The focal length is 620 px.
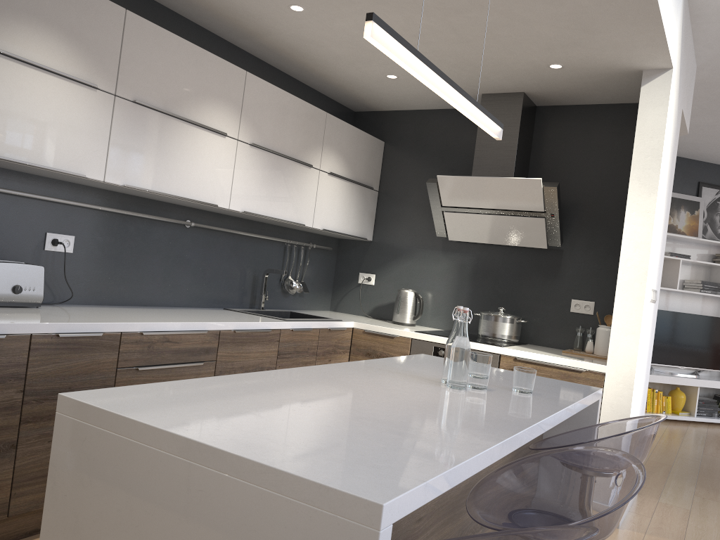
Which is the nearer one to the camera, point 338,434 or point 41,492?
point 338,434

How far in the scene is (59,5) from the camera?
2568mm

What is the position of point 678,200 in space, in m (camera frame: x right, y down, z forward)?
(3.69, -0.81, 7.22)

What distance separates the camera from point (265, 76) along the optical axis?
416 cm

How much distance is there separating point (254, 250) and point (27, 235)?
5.22 feet

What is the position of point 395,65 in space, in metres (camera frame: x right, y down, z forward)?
(0.22, -1.28, 3.89)

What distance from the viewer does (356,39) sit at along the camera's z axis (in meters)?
3.54

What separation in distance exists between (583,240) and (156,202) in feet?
8.86

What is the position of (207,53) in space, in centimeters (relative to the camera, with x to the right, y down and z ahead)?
(-80, -114, 328)

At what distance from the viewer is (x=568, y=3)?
9.16 feet

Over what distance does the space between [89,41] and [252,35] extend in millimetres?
1187

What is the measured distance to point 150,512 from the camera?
117cm

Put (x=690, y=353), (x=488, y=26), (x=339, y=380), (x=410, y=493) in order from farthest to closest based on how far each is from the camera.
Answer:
(x=690, y=353) > (x=488, y=26) > (x=339, y=380) > (x=410, y=493)

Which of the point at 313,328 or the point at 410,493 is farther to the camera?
the point at 313,328

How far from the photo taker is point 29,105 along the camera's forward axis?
2.51 meters

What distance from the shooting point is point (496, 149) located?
415cm

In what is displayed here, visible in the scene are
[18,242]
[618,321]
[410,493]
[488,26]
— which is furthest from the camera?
[618,321]

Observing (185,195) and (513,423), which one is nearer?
(513,423)

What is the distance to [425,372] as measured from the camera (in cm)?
233

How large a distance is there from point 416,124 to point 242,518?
4125mm

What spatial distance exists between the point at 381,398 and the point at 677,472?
12.9 feet

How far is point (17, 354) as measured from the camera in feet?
7.49

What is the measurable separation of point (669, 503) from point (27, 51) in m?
4.25
